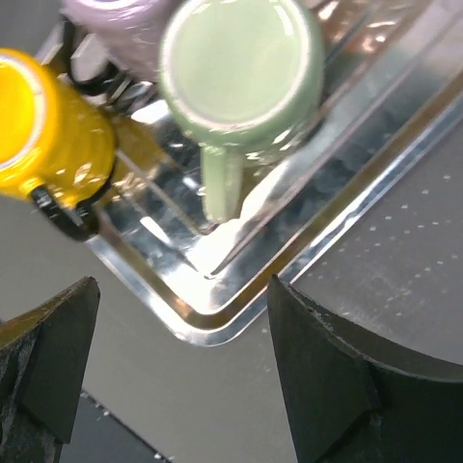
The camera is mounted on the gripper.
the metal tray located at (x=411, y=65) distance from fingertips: 21.2 centimeters
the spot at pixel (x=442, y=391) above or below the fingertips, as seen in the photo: Below
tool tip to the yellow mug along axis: 10.0 centimeters
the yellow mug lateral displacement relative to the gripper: Left 9.6 centimeters
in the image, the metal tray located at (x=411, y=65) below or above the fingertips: Above
